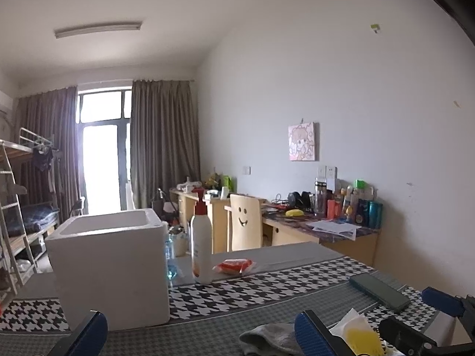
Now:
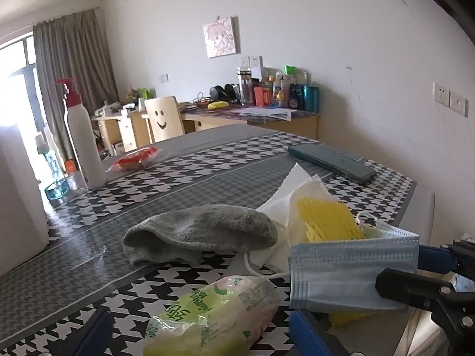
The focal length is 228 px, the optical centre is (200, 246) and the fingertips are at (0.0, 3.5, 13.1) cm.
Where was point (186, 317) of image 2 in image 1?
out of view
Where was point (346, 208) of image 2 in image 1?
[377, 336]
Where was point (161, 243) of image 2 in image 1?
[266, 345]
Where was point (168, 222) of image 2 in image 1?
[270, 332]
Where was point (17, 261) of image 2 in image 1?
[143, 324]
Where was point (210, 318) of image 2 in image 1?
out of view
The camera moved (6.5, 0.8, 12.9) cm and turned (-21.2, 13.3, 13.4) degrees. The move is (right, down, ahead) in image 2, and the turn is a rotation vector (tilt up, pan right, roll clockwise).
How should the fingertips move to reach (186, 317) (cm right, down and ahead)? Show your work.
Match in image 1: out of view, so can't triangulate
Estimated depth ≈ 11.5 cm
Right of the camera = (x − centre x) × depth ÷ focal length = (186 − 200) × 11.5 ÷ 228 = -0.7 cm
Down from the camera = (y − centre y) × depth ÷ focal length = (317 − 246) × 11.5 ÷ 228 = 3.6 cm
Offset = (right, down, depth) − fingertips = (-0.7, 3.6, 11.5) − (0.0, 3.5, 13.1) = (-0.7, 0.1, -1.6) cm
Between the fingers? yes
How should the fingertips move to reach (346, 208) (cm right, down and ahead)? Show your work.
Match in image 1: (377, 336)
Lens distortion: too large to triangulate
Estimated depth ≈ 17.8 cm
Right of the camera ≈ 13.6 cm
Down from the camera ≈ -3.5 cm
Offset = (right, down, depth) − fingertips = (13.6, -3.5, 17.8) − (0.0, 3.5, 13.1) = (13.6, -7.0, 4.7) cm
Between the fingers? no
